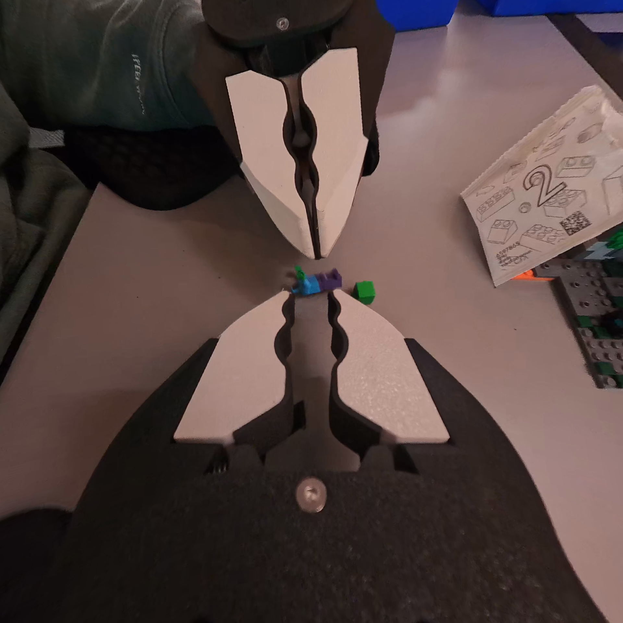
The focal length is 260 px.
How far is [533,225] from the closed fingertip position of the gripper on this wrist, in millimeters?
162

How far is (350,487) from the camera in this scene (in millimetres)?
51

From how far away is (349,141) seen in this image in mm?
117

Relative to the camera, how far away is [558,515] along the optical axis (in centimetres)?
13.7

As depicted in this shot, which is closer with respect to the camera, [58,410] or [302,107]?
[302,107]

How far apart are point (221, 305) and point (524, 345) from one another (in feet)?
0.691

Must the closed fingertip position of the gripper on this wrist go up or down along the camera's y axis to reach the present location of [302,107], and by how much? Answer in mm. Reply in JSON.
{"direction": "up", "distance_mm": 86}

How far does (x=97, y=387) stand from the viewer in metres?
0.161

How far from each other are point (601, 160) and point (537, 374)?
0.128 meters

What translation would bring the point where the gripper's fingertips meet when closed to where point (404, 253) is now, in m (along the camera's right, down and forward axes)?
(0.074, -0.038, 0.065)

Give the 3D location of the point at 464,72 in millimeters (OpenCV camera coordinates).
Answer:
(192, -300, 329)

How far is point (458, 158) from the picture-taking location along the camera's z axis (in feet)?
0.848

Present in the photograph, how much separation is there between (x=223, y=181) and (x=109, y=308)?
0.466ft

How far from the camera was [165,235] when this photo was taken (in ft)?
0.698

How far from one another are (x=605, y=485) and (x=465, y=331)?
10.5cm

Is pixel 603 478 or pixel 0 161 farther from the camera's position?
pixel 0 161

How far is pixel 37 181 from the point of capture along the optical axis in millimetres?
201

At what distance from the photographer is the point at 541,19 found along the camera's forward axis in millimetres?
398

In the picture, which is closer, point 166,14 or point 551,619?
point 551,619

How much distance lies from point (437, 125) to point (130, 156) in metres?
0.304

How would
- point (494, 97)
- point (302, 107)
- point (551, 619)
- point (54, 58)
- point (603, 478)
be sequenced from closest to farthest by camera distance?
1. point (551, 619)
2. point (302, 107)
3. point (603, 478)
4. point (54, 58)
5. point (494, 97)

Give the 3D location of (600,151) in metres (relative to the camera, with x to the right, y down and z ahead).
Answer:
(0.159, -0.088, 0.144)

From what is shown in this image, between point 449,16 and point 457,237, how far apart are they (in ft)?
1.313

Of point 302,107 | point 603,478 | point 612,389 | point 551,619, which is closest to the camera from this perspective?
point 551,619

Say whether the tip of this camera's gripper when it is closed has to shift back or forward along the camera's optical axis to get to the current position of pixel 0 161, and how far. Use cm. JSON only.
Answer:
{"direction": "forward", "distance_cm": 3.7}

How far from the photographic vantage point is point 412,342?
3.67 inches

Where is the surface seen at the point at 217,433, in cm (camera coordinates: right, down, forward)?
(-2.3, 3.0, 6.4)
